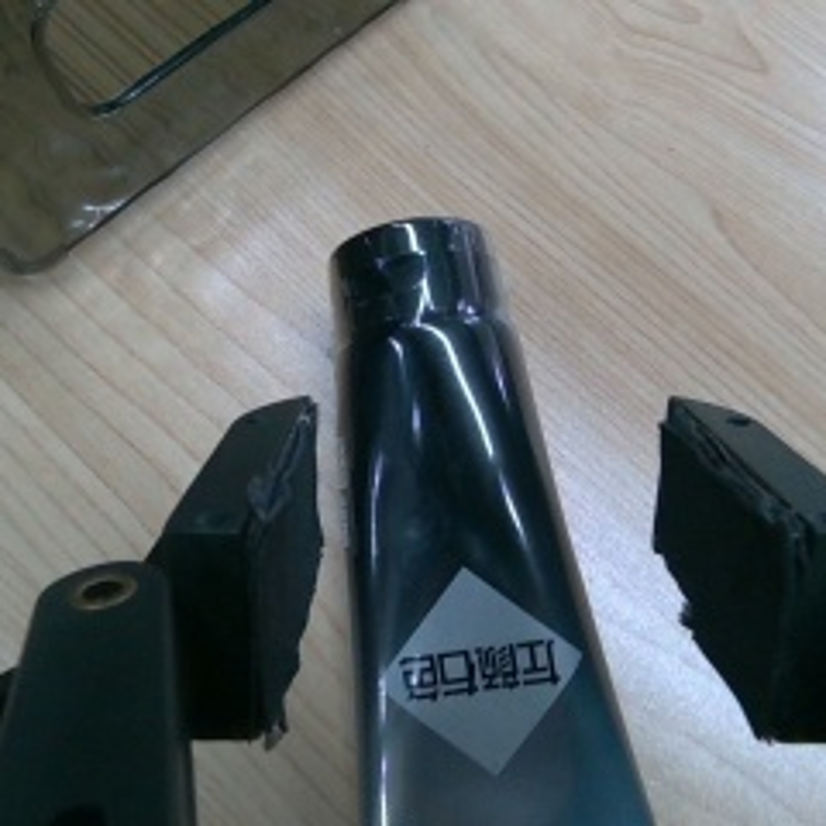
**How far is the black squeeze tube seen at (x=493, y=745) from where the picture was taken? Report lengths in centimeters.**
The black squeeze tube seen at (x=493, y=745) sits about 14.2 centimeters away.

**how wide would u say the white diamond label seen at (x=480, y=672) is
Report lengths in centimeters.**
Close to 2.8 centimeters.

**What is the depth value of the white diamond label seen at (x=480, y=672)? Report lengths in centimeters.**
The depth is 14.3 centimeters.

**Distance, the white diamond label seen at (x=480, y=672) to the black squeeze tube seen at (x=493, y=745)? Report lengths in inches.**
Roughly 0.5 inches.

